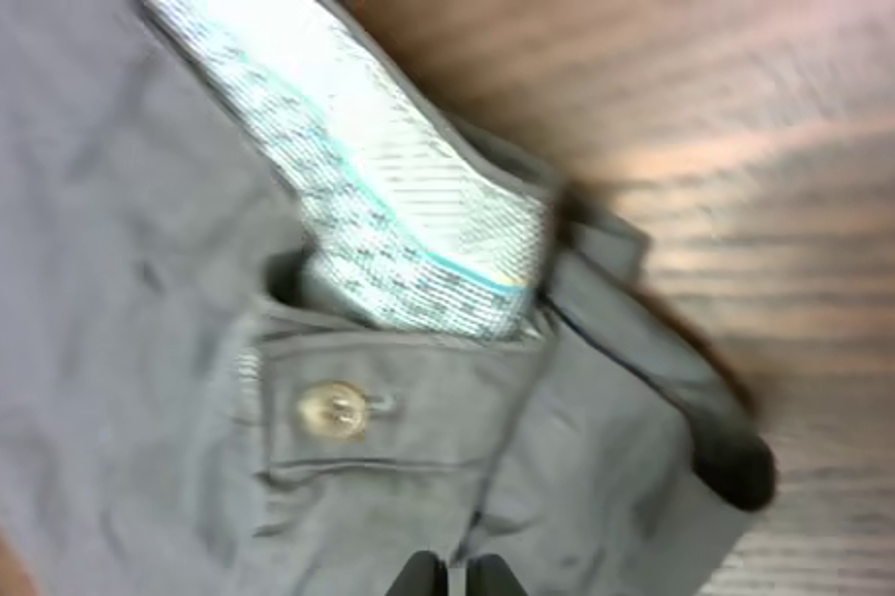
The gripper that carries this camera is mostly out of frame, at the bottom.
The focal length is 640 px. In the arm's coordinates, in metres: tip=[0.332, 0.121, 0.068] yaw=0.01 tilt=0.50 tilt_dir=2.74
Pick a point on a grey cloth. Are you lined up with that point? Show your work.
Grey cloth: pixel (101, 356)
Spot straight below the gripper: (585, 433)
Error right in the picture ≈ -0.195 m
Error up in the picture ≈ -0.005 m (measured parallel to the ground, though from here the point appears above the landing spot)
Picture right, in the arm's axes = (cos(yaw), sin(yaw)) = (cos(0.01), sin(0.01)) = (1.000, 0.010)
Picture up, in the arm's axes = (-sin(yaw), cos(yaw)) = (-0.010, 1.000)
Move = error right × picture right + error up × picture up = -0.195 × (1.000, 0.010) + (-0.005) × (-0.010, 1.000) = (-0.195, -0.007) m
Goal = tip + move = (0.332, 0.121) + (-0.195, -0.007) = (0.137, 0.114) m
Length of the move = √((-0.195)² + (-0.007)²) = 0.195 m
Lined up (within 0.02 m)? 0.195 ≥ 0.02, so no
